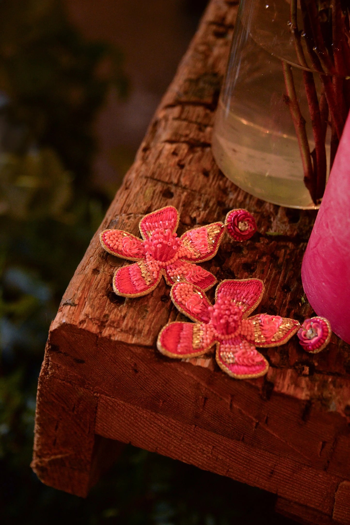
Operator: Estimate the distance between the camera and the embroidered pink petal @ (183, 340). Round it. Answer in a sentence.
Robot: The range from the camera to the embroidered pink petal @ (183, 340) is 35 centimetres.
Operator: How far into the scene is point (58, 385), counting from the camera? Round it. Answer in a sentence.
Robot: Relative to the camera, point (58, 385) sits at a depth of 38 centimetres.
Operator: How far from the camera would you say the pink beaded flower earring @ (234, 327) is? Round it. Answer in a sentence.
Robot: Looking through the camera, the pink beaded flower earring @ (234, 327) is about 35 centimetres away.
